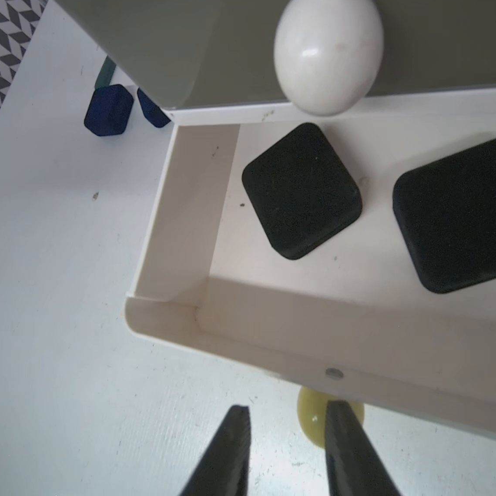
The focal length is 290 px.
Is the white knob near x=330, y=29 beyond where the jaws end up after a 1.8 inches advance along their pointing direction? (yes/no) No
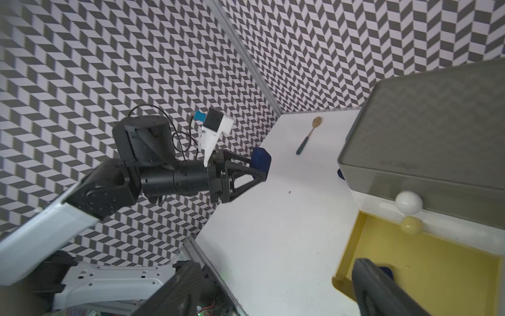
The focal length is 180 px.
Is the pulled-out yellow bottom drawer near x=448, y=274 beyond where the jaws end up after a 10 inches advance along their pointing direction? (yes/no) No
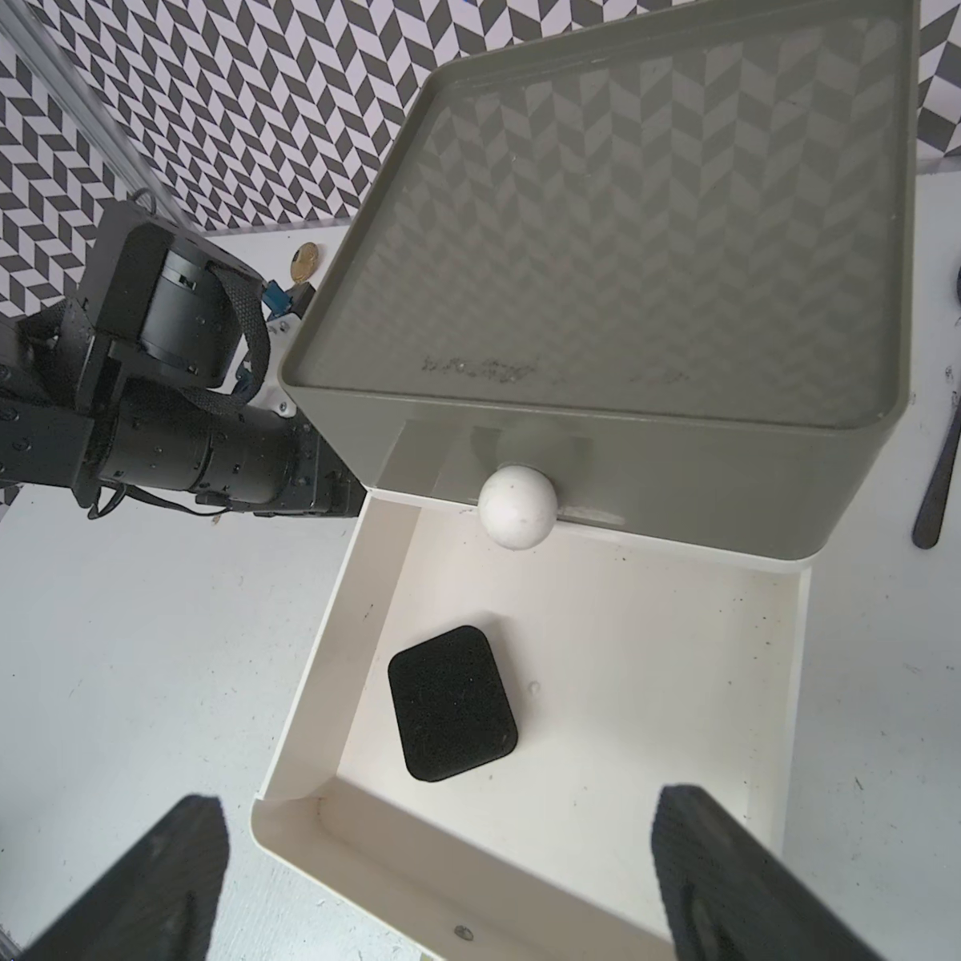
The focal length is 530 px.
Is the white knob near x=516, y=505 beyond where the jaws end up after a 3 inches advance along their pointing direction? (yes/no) Yes
